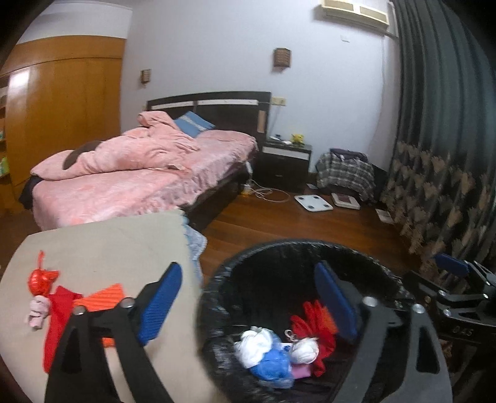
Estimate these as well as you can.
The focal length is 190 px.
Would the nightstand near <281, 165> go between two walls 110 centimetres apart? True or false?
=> true
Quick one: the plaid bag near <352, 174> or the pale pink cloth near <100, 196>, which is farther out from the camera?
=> the plaid bag
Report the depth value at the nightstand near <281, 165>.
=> approx. 182.9 centimetres
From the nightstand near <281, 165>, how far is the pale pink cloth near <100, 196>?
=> approx. 158.3 centimetres
